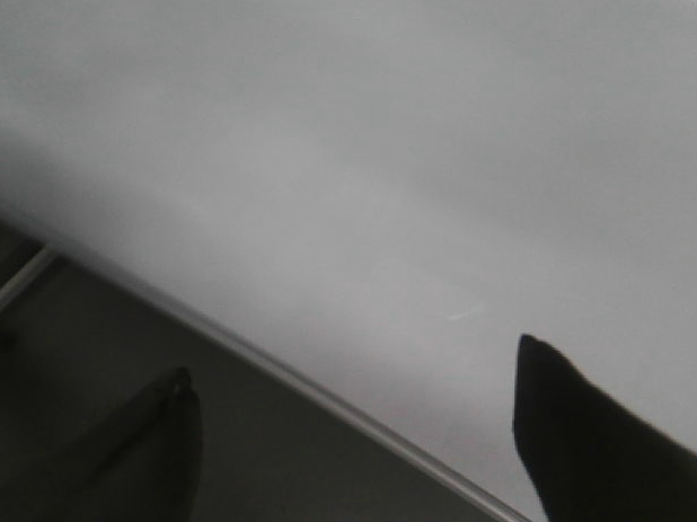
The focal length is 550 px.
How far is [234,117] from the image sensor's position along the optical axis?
386mm

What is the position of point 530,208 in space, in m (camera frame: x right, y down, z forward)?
(0.104, -0.030, 0.317)

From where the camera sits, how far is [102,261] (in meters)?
0.51

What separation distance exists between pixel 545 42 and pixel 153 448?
0.894 feet

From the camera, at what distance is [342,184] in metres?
0.37

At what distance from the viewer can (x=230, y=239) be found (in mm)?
431

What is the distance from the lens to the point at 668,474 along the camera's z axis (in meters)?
0.07

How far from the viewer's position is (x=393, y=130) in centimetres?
33.8

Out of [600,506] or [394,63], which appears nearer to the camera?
[600,506]

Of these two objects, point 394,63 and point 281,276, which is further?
point 281,276

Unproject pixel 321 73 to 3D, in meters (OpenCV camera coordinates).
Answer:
(-0.017, -0.117, 0.345)

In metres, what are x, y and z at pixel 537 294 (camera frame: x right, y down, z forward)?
(0.114, 0.020, 0.335)

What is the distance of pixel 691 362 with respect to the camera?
1.011ft

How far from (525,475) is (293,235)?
0.23m

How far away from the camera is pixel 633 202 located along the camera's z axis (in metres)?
0.29

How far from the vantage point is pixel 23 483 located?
0.244 feet

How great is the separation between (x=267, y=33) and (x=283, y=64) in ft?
0.07

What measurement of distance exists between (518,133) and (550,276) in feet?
0.28

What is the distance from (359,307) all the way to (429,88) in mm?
161

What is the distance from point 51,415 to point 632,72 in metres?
1.22

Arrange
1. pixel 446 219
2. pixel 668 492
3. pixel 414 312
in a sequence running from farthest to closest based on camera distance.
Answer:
pixel 414 312 > pixel 446 219 > pixel 668 492

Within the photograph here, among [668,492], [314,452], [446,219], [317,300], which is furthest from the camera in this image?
[314,452]

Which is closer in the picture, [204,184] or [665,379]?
[665,379]
